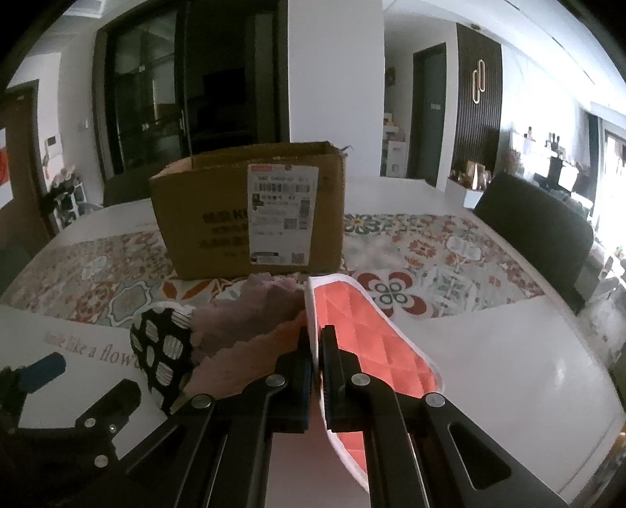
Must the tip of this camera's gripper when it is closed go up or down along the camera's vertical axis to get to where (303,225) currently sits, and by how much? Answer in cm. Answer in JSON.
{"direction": "up", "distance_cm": 8.7}

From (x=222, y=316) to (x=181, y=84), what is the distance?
181.4 cm

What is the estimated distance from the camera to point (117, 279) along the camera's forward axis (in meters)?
0.313

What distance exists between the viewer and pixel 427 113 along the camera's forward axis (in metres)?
2.588

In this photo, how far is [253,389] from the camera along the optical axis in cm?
7.2

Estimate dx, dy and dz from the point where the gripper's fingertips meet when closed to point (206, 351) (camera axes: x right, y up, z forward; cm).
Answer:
(-8.1, -2.3, 2.7)

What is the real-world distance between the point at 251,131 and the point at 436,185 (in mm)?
2264

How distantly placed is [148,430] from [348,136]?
1611 millimetres

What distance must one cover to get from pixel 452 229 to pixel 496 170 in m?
2.820

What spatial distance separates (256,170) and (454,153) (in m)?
2.709

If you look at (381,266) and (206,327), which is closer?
(206,327)

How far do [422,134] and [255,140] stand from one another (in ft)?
8.579

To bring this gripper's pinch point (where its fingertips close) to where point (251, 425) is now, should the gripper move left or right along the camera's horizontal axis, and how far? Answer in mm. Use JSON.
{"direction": "left", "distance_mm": 19}

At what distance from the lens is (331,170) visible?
0.238m

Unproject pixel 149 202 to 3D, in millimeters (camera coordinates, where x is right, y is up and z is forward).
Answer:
(-553, 221, 638)

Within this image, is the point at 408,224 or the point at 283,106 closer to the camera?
the point at 408,224

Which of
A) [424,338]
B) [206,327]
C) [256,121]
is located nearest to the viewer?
[206,327]

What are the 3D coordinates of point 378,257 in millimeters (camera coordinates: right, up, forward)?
(92, 18, 353)

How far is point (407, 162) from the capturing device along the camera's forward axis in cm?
331.3

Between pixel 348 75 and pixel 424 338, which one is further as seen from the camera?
pixel 348 75

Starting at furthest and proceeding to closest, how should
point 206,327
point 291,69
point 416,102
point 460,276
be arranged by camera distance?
1. point 416,102
2. point 291,69
3. point 460,276
4. point 206,327

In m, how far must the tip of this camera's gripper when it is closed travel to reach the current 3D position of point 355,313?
0.033

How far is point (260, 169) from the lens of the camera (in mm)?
230

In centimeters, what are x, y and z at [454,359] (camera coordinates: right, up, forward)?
(14.1, -9.2, 20.5)

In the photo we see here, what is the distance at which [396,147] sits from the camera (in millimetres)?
3170

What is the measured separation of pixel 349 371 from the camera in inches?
3.38

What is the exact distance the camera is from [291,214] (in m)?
0.265
